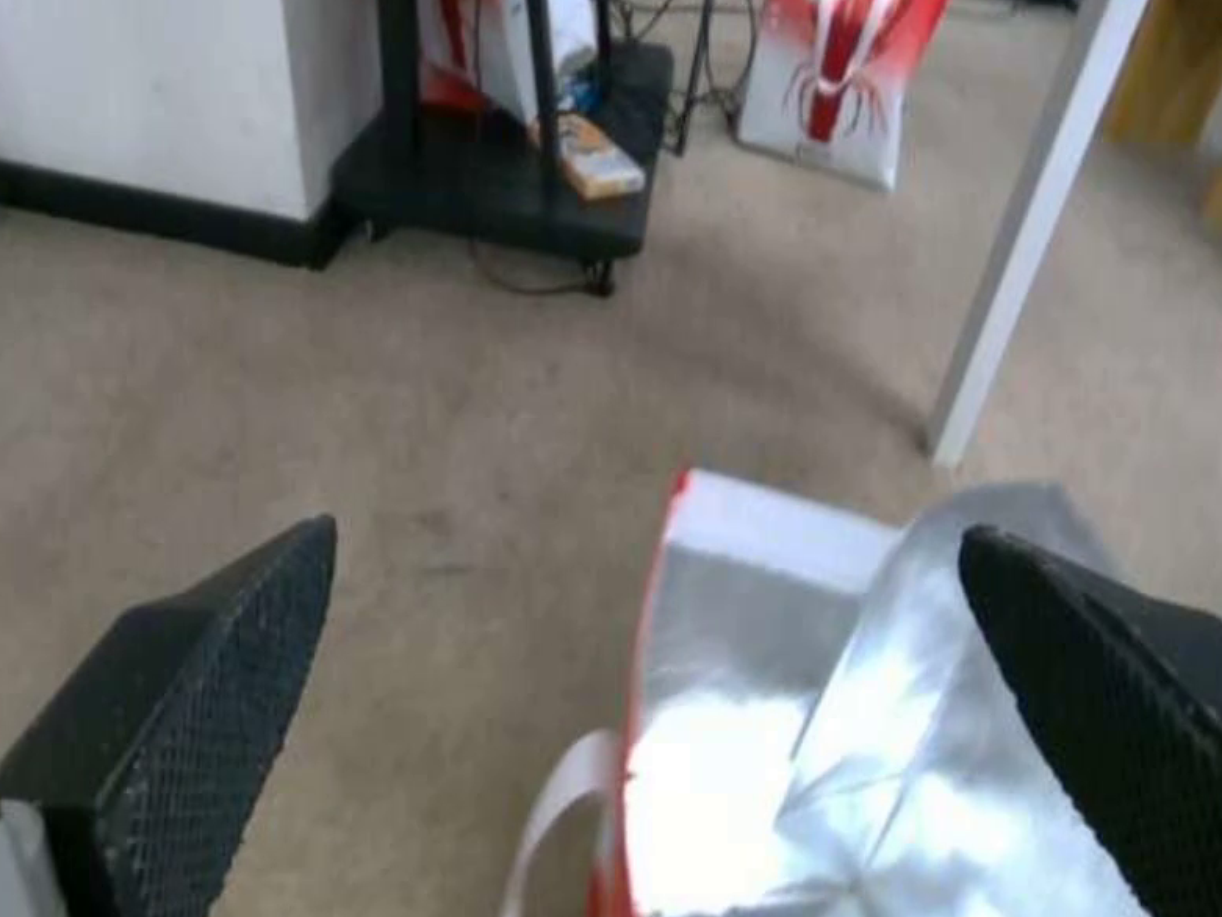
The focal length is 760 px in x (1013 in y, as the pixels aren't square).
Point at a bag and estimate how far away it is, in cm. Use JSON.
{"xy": [851, 7], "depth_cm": 120.3}
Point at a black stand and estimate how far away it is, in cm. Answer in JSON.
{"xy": [429, 166], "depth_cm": 100.4}
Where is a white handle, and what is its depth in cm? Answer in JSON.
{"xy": [579, 776], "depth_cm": 27.9}
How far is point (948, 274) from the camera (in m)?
1.15
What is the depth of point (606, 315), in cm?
96.6
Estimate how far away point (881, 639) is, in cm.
32.0
